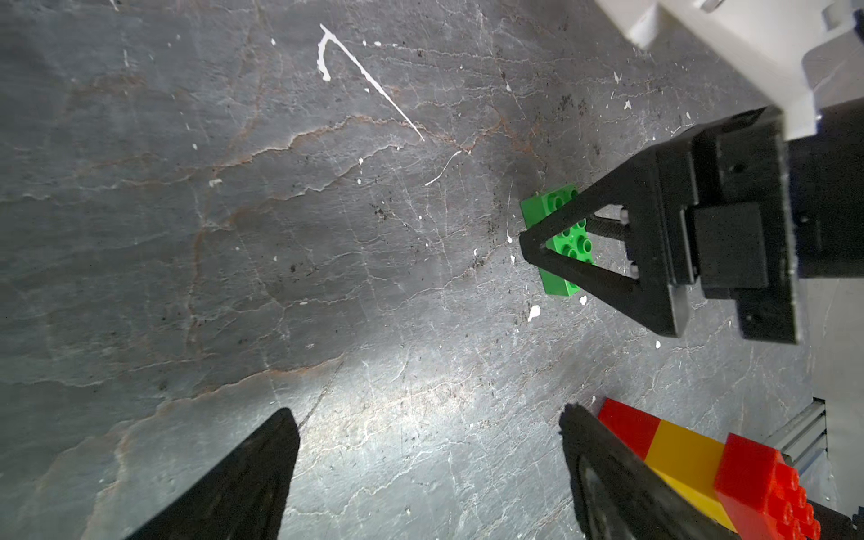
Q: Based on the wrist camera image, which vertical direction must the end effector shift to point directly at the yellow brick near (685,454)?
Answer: down
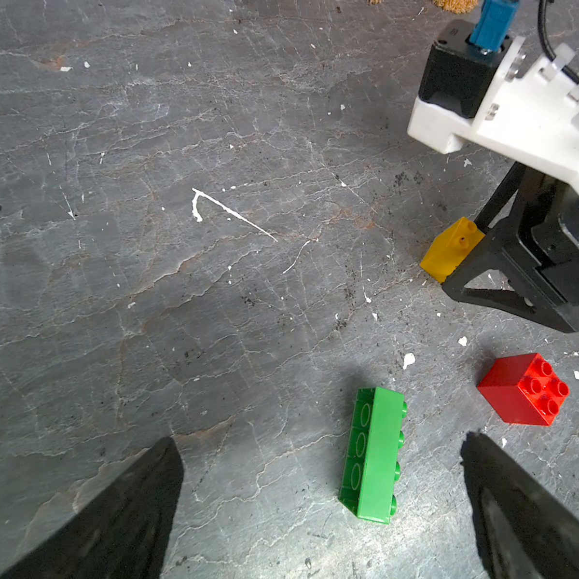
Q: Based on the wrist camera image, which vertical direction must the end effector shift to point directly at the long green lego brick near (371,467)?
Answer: down
